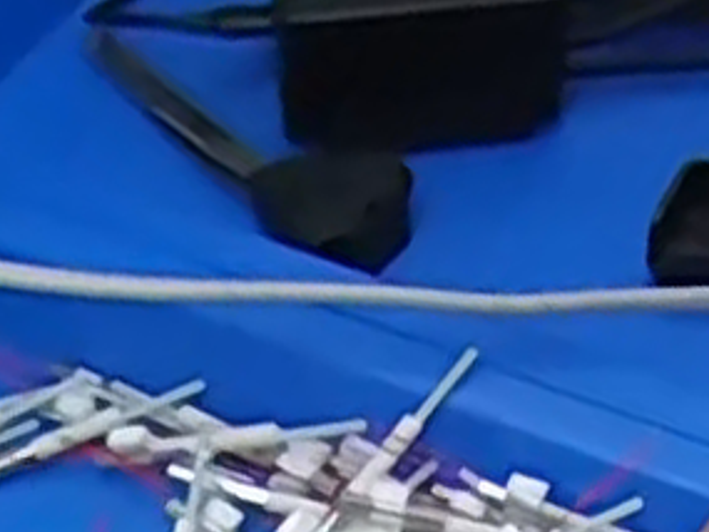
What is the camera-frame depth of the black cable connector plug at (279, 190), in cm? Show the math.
Opposite edges: (94, 61), (411, 205)
Real span across the view ≈ 9.4 cm
Span in pixels = √((411 − 94)² + (205 − 61)²) = 348 px
Focal length ≈ 1660 px
Distance = focal length × real span ÷ span in pixels = 1660 × 9.4 ÷ 348 = 44.8 cm
